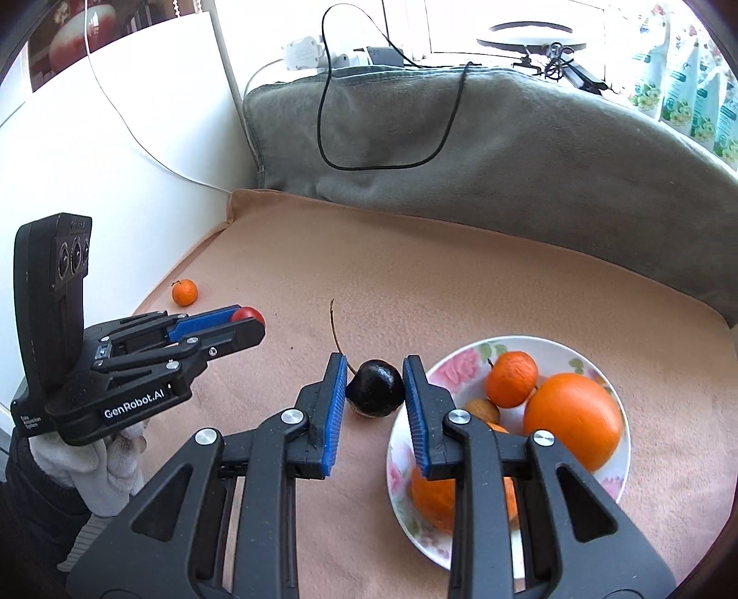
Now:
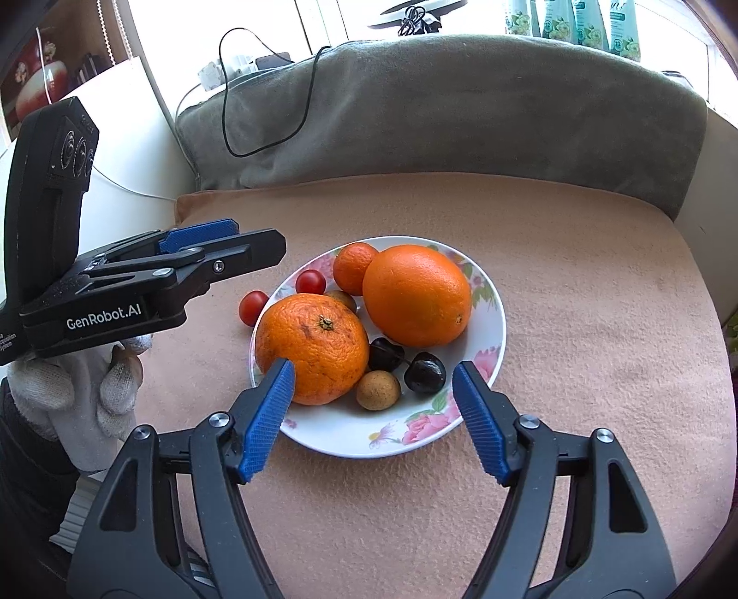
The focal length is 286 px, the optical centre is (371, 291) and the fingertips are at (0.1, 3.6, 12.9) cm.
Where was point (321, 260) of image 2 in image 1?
[464, 355]
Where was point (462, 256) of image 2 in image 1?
[602, 376]
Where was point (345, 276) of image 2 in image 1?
[504, 392]
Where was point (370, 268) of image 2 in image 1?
[540, 395]
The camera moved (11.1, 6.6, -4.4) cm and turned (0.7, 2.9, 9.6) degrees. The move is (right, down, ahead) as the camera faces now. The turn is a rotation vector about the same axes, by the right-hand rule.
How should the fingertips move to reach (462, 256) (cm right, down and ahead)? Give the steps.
Same point in image 1: (602, 376)
Lens distortion: too large to triangulate
Depth ~ 20.9 cm
Right of the camera ~ 7.0 cm
Down from the camera ~ -2.7 cm
Offset = (right, down, depth) - fingertips = (7.0, -2.7, 20.9) - (0.1, 3.6, 12.9) = (6.9, -6.3, 8.0) cm
Is that point where the fingertips would close? no
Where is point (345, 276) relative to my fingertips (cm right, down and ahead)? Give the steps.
Same point in image 1: (504, 392)
Lens distortion: too large to triangulate
Depth ~ 21.4 cm
Right of the camera = (x - centre x) * depth / focal length = (345 - 371) * 21.4 / 286 = -1.9 cm
Down from the camera = (y - centre y) * depth / focal length = (276 - 291) * 21.4 / 286 = -1.1 cm
Offset = (right, down, depth) - fingertips = (-1.9, -1.1, 21.4) - (0.1, 3.6, 12.9) = (-2.0, -4.7, 8.5) cm
Is that point where the fingertips would close? no
